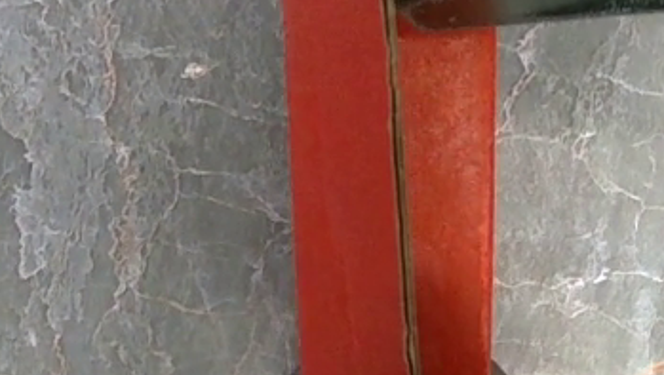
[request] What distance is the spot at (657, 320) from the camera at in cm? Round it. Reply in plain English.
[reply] The spot at (657, 320) lies at roughly 18 centimeters from the camera.
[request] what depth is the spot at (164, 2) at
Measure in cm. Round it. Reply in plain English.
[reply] The spot at (164, 2) appears at a camera distance of 18 centimeters.
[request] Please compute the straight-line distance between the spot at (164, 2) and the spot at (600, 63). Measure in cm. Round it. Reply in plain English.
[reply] The vector from the spot at (164, 2) to the spot at (600, 63) has a length of 9 centimeters.
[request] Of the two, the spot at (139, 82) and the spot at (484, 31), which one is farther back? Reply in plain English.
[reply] Ranking the spot at (139, 82) and the spot at (484, 31) by depth, the farther comes out as the spot at (139, 82).
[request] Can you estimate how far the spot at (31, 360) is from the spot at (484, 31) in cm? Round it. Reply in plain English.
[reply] Measured point to point, the spot at (484, 31) and the spot at (31, 360) are 14 centimeters apart.
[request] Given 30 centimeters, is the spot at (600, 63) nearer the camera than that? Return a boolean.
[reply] True
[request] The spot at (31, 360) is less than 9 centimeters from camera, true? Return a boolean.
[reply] False
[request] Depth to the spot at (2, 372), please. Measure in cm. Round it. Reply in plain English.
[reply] The distance from the camera to the spot at (2, 372) is 19 centimeters.
